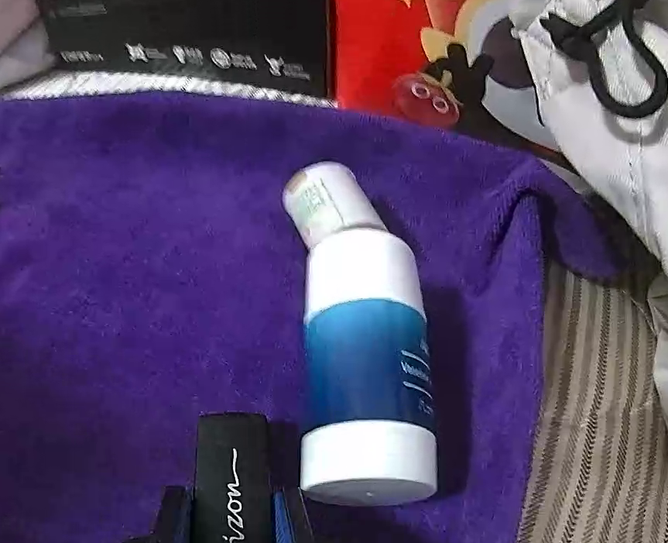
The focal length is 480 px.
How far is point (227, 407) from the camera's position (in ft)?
0.47

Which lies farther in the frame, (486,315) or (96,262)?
(96,262)

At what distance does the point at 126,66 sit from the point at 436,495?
30.9 cm

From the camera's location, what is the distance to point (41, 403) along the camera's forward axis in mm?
138

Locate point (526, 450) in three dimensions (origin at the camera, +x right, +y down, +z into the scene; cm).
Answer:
(5.1, 4.2, 10.9)

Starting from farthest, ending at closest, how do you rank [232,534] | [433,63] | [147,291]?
[433,63] → [147,291] → [232,534]

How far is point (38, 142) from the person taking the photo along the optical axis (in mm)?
216

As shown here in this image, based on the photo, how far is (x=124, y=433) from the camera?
0.13 meters

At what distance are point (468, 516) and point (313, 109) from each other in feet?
0.51

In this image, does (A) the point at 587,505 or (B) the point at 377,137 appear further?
(B) the point at 377,137

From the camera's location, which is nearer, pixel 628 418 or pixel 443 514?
pixel 443 514

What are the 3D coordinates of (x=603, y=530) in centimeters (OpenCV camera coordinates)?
(9.9, 7.9, 12.8)

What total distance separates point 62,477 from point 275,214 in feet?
0.42

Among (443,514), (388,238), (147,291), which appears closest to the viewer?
(443,514)

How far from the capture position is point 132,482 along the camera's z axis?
0.409 feet

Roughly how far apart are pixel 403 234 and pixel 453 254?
0.02m

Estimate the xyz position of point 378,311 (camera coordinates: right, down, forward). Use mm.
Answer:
(12, 10, 128)

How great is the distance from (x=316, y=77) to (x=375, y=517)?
8.74 inches

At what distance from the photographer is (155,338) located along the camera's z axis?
15.6 centimetres

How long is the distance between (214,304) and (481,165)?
113 mm

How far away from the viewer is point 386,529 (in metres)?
0.12

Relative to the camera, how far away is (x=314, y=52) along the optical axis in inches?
9.50

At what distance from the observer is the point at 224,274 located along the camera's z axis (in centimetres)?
17.4
